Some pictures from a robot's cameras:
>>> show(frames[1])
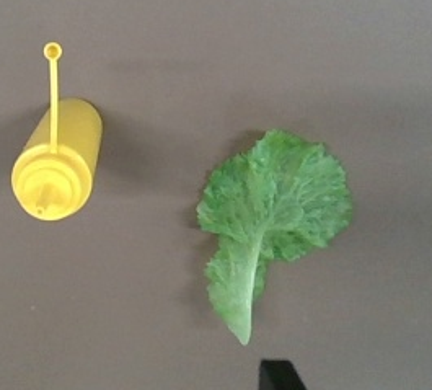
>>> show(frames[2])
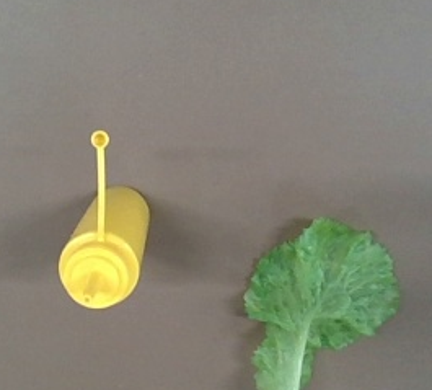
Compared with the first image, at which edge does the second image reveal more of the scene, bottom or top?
Top.
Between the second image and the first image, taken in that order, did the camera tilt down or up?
Down.
